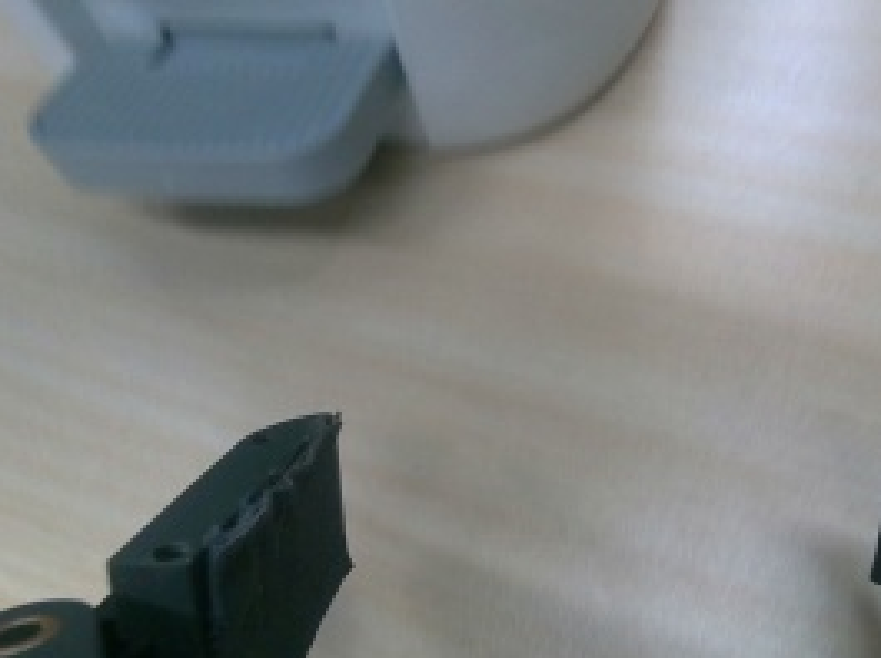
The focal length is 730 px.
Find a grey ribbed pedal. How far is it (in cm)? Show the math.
Location: (234, 117)
Edge pixels: (34, 117), (390, 117)
Size in pixels = 390 - 34 = 356 px
Actual size ≈ 6.8 cm
Distance from the camera = focal length * actual size / size in pixels = 730 * 6.8 / 356 = 13.9 cm
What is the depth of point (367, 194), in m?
0.167
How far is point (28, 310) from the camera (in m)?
0.158
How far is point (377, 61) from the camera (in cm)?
13.6
